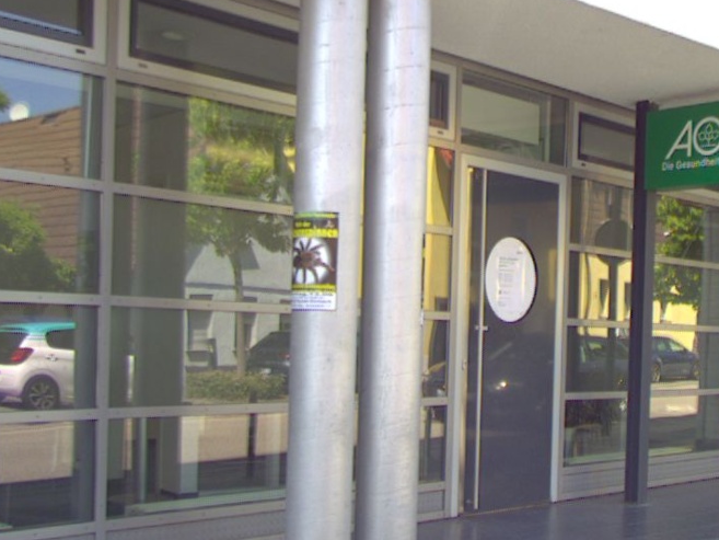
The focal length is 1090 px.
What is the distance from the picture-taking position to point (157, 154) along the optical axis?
7769 millimetres

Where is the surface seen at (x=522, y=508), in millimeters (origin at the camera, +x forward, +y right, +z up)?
(7173, 1096, -1540)

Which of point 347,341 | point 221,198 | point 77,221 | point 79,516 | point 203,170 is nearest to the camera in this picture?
point 347,341

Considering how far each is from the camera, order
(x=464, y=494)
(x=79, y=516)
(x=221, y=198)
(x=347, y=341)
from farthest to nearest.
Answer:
(x=464, y=494), (x=79, y=516), (x=221, y=198), (x=347, y=341)

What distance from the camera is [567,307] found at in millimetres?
8240

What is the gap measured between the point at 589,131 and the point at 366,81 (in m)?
4.85

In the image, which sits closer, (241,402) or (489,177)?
(241,402)

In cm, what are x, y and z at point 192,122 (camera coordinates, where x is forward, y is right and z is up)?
(749, -113, 96)

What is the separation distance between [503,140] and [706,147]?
1.46 metres

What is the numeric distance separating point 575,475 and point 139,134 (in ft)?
13.1

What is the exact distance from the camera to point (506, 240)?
7319 mm

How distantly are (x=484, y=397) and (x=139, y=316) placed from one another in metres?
2.35

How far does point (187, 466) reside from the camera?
360 inches

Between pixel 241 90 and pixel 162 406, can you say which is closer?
pixel 241 90

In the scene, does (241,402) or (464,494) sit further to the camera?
(464,494)

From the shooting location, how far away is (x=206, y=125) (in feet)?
27.0

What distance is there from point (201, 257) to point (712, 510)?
155 inches

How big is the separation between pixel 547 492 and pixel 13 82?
4.41m

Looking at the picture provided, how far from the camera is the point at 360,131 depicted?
16.1ft

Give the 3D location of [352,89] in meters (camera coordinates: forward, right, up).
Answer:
(4.83, -0.03, 0.76)

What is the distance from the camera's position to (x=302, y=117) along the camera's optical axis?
15.8 feet

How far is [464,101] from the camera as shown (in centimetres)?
737

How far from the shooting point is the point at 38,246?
5.02 meters
